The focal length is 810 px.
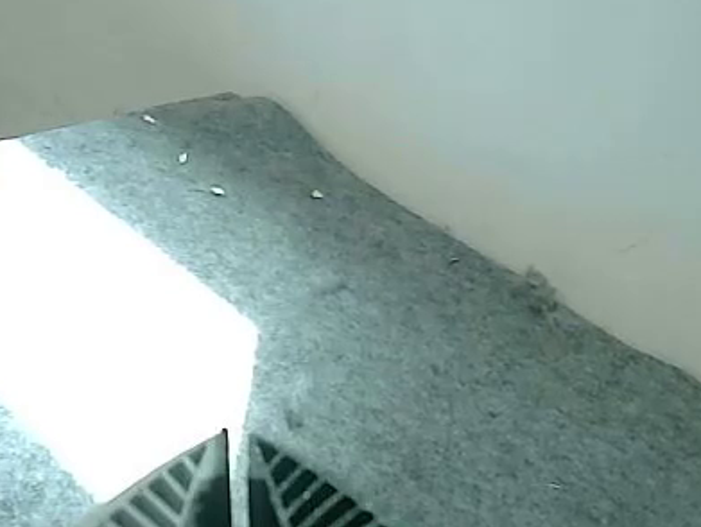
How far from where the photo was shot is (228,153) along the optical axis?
449mm

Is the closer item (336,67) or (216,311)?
(216,311)

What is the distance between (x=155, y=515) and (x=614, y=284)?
374 millimetres

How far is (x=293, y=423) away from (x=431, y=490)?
0.196 ft

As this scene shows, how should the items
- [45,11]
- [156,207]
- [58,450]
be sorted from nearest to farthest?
[58,450] < [156,207] < [45,11]

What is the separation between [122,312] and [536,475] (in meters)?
0.184

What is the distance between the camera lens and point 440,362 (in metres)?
0.365

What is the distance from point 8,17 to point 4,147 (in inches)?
14.55

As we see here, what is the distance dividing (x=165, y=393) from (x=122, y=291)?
0.191ft

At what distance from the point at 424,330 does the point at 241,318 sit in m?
0.087

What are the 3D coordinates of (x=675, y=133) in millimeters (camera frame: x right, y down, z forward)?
(154, -61, 398)

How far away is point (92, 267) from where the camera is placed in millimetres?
351

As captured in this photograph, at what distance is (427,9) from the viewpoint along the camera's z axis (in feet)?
1.494

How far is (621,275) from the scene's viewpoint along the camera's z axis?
0.435 meters

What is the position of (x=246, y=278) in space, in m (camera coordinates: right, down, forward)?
(-0.048, 0.007, 0.374)

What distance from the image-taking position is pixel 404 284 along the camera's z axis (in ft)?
1.317

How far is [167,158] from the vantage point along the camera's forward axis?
42.9cm

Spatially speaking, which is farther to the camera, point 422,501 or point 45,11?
point 45,11

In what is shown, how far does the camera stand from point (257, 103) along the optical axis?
0.498m

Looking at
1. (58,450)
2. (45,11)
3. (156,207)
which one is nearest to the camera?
(58,450)

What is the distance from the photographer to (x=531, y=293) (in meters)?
0.421

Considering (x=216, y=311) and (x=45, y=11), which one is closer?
(x=216, y=311)

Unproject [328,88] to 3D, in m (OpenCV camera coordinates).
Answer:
(-0.014, -0.109, 0.516)
